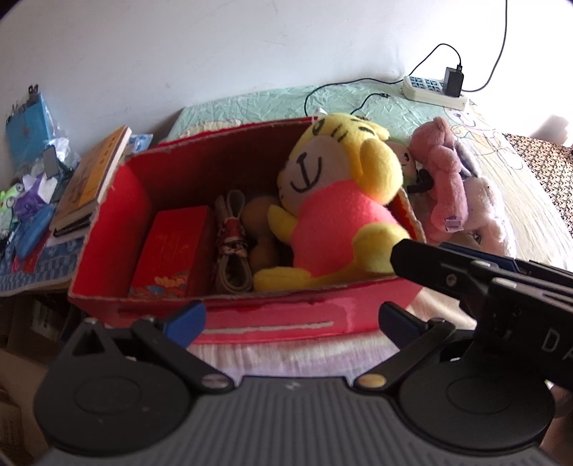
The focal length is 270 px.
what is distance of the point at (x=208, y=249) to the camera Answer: I'd estimate 29.6cm.
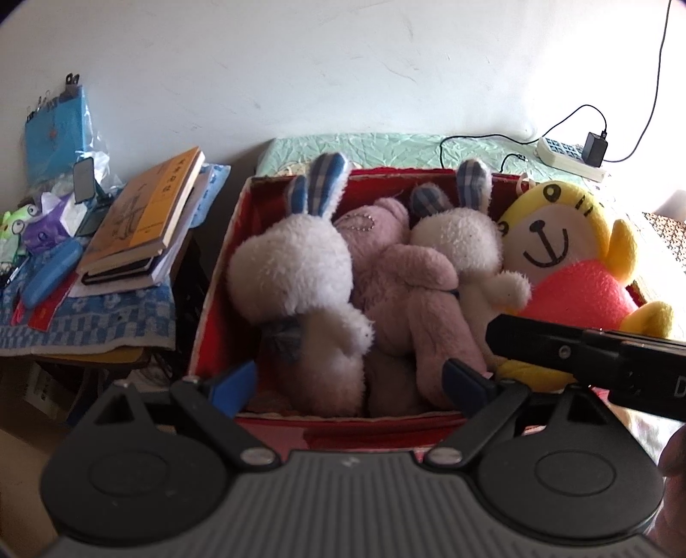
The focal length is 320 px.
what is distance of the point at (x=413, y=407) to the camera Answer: I'd estimate 17.5cm.
